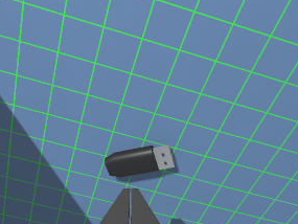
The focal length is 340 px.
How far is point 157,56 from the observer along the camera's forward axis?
16.1cm

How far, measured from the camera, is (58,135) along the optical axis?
0.185 meters

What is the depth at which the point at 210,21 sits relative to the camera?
0.499ft

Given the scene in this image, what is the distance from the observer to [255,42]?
15.7 cm

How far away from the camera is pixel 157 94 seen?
171 millimetres

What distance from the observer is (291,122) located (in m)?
0.179

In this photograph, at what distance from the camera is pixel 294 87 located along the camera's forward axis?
16.8cm
